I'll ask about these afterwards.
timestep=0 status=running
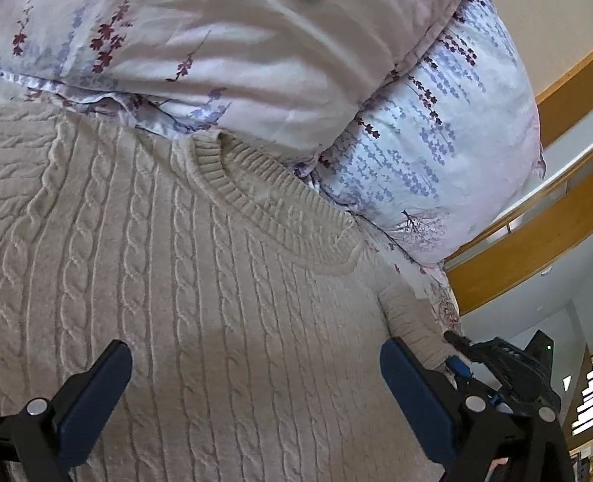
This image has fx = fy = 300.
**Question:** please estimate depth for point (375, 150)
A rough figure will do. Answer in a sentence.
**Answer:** The depth of point (375, 150) is 32 cm.

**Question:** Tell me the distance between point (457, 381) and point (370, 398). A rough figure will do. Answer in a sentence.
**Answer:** Going straight from point (457, 381) to point (370, 398) covers 17 cm.

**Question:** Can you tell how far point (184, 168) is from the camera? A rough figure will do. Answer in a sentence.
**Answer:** The distance between the lens and point (184, 168) is 20 cm.

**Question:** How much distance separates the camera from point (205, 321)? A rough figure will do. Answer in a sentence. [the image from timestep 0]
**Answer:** From where the picture was taken, point (205, 321) is about 15 cm away.

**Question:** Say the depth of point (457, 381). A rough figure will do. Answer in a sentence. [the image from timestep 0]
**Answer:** From where the picture was taken, point (457, 381) is about 30 cm away.

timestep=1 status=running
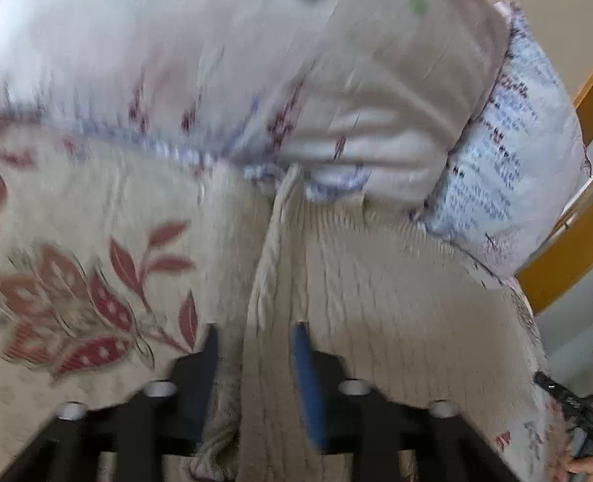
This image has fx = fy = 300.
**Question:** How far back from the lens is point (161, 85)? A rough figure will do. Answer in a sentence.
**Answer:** From the look of it, point (161, 85) is 16 cm from the camera.

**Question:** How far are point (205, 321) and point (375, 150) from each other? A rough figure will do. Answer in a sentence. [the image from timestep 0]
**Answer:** The estimated distance from point (375, 150) to point (205, 321) is 27 cm.

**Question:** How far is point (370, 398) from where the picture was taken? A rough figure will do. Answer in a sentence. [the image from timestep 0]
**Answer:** Point (370, 398) is at a depth of 22 cm.

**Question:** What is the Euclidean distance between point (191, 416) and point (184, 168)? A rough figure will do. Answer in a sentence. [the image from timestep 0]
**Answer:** The actual distance between point (191, 416) and point (184, 168) is close to 16 cm.

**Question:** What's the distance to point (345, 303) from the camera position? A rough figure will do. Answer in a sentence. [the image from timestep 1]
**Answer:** The distance between the lens and point (345, 303) is 20 cm.

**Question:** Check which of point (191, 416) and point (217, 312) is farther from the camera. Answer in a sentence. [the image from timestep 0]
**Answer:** Comparing how far point (191, 416) and point (217, 312) are from the camera, the farther is point (217, 312).

